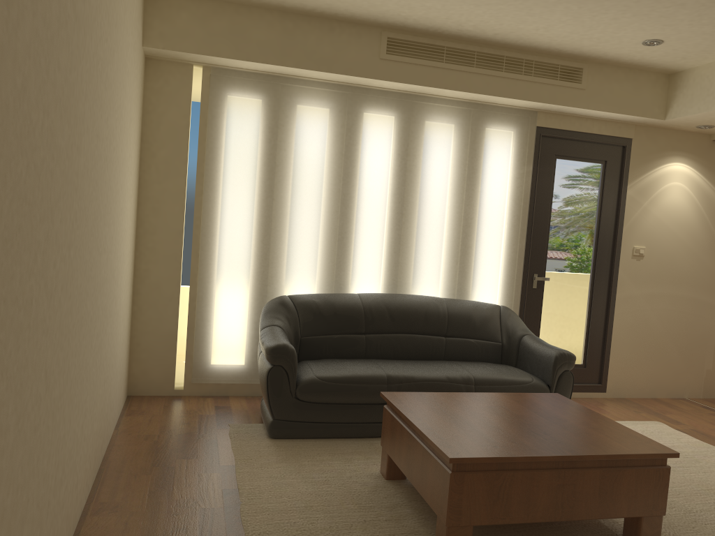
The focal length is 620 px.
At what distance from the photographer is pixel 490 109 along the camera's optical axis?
538 centimetres

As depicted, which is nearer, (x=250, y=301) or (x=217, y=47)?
(x=217, y=47)

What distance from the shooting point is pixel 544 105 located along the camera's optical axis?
17.3 ft

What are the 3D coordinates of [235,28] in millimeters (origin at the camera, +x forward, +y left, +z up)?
(4527, 891, 1748)

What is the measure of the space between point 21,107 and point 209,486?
2349 millimetres

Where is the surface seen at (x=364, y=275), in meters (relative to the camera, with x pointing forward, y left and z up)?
(5.22, -0.06, -0.06)

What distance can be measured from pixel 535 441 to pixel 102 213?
7.74ft

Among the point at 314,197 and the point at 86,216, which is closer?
the point at 86,216

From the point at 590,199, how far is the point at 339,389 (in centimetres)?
317

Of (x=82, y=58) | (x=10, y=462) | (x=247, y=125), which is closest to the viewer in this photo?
(x=10, y=462)

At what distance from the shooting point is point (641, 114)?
5.44 metres

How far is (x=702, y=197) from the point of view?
603cm

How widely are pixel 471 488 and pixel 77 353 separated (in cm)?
178

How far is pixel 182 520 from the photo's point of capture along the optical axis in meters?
2.92

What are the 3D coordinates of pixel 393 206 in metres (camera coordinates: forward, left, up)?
(5.23, -0.30, 0.52)

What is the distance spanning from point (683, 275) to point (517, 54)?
2782 millimetres

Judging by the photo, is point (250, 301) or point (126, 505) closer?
point (126, 505)

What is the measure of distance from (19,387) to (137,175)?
125 inches

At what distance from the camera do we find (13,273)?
158 centimetres

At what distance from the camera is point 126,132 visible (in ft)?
12.4

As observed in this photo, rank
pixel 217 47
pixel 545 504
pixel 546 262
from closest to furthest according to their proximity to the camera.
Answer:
pixel 545 504, pixel 217 47, pixel 546 262

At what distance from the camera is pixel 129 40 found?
12.0ft

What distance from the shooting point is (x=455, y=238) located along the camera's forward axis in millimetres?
5396
